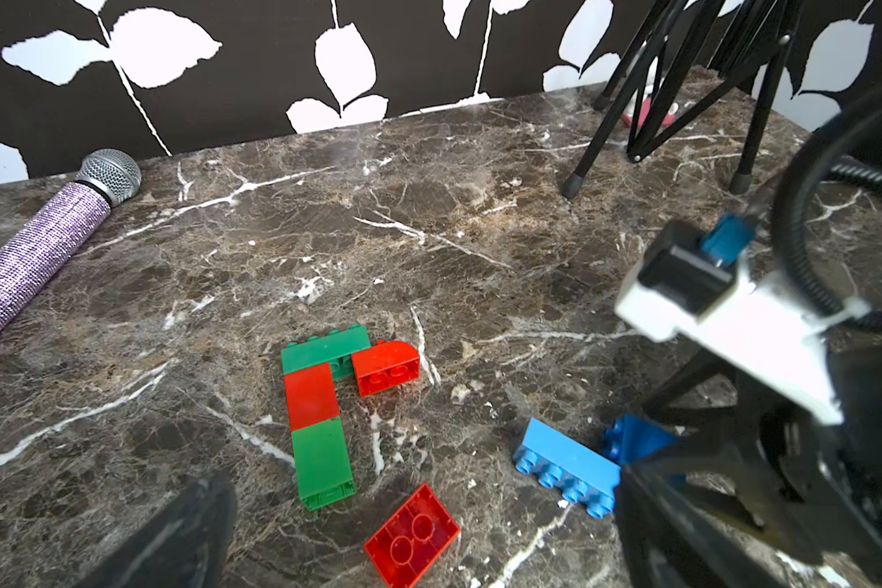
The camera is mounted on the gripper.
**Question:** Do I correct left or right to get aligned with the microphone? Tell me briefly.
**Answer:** With the gripper as reference, the microphone sits to the left.

